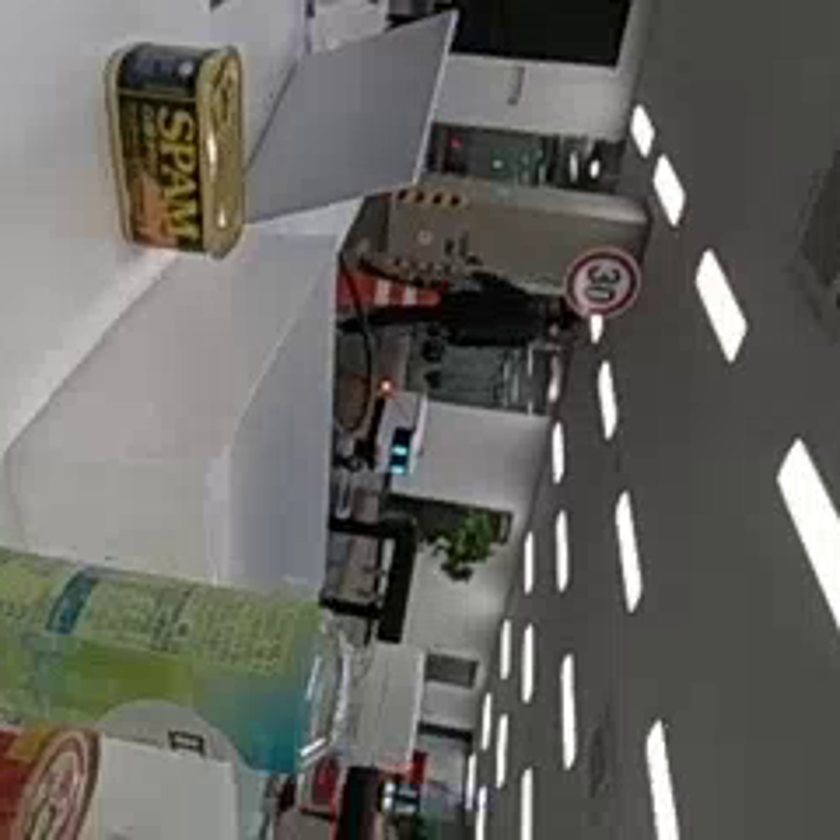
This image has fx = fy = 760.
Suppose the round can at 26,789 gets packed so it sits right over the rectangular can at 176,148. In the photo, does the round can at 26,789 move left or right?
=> Right.
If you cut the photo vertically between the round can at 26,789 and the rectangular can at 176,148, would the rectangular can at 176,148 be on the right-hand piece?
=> Yes.
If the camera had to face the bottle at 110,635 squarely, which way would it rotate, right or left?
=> Left.
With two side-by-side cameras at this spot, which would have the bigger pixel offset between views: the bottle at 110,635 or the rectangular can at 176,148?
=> The bottle.
